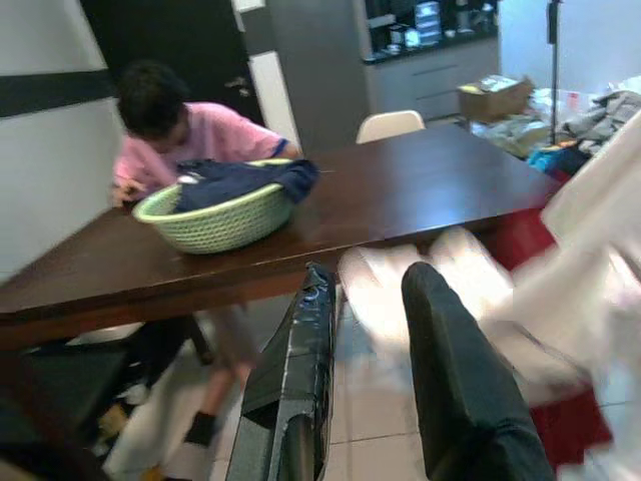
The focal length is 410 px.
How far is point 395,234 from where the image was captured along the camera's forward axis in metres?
0.573

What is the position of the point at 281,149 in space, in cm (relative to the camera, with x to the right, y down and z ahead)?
(-14.0, -29.5, 131.1)

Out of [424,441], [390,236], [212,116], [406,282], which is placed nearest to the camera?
[424,441]

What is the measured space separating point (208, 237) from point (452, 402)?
0.584 m

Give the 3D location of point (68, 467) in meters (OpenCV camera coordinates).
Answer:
(-0.555, 0.490, 0.875)

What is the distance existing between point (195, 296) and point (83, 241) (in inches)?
18.87

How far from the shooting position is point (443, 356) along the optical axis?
0.227 ft

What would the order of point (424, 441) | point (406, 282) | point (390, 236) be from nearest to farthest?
1. point (424, 441)
2. point (406, 282)
3. point (390, 236)

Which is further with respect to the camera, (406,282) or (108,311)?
(108,311)

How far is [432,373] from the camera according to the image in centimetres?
7.0

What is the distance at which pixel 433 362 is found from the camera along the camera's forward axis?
71 millimetres

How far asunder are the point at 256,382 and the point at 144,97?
1.157 m

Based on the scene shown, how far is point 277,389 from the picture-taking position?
64mm

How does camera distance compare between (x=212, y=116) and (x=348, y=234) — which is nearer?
(x=348, y=234)

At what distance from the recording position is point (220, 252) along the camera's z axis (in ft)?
2.161

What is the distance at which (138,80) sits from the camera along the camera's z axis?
106.7 cm

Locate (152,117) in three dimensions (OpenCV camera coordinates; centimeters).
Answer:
(-45.9, -32.8, 107.4)

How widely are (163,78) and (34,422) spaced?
2.825ft

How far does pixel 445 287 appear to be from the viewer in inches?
3.43

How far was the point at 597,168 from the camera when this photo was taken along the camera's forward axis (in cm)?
29.8

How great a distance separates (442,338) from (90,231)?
108.8cm

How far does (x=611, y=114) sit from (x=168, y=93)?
1056 mm
